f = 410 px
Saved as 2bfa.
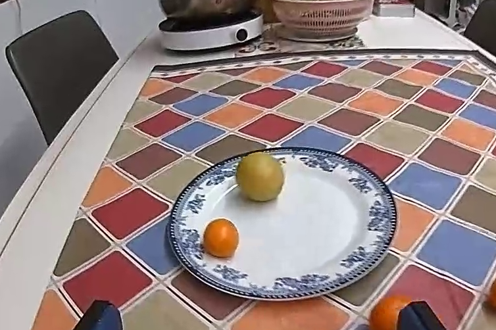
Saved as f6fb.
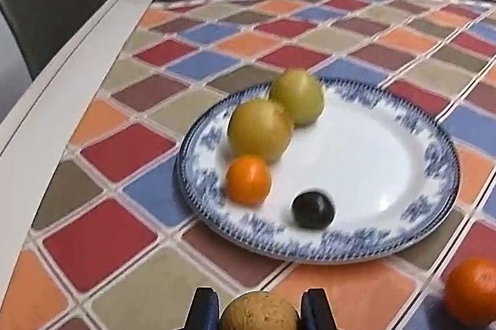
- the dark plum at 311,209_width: 27 mm
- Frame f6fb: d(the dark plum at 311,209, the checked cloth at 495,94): 294 mm
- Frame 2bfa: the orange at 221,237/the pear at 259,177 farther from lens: the pear
